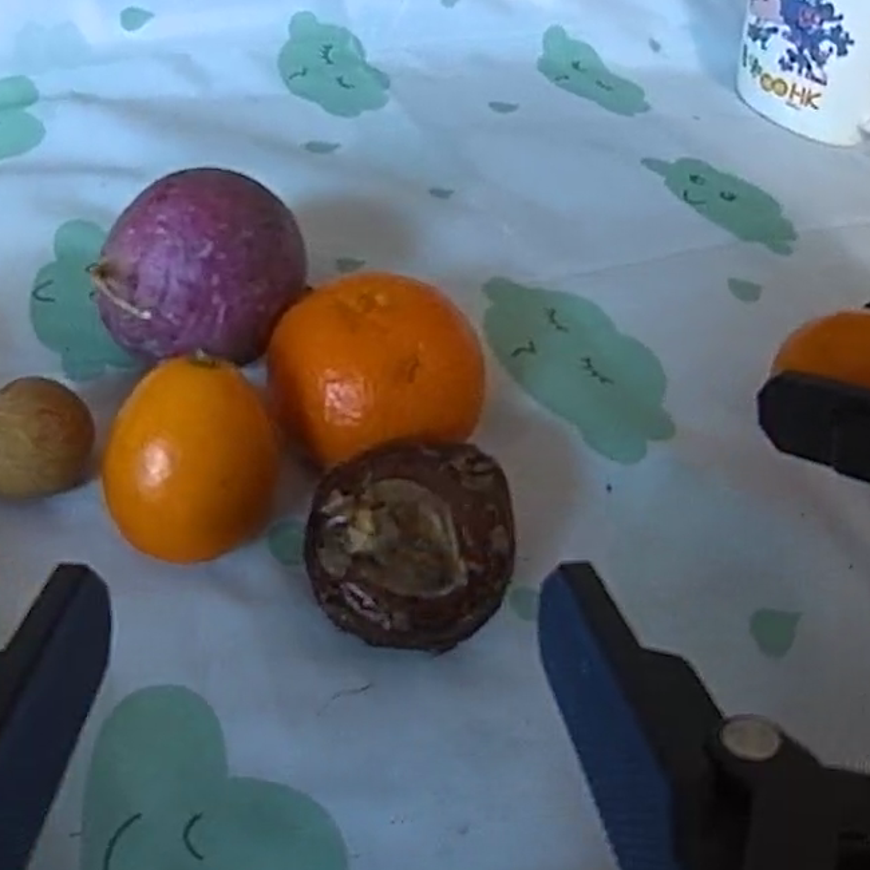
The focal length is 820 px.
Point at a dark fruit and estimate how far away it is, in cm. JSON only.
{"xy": [411, 546], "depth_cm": 13.8}
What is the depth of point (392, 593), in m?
0.14
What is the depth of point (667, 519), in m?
0.17
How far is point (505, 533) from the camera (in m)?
0.14
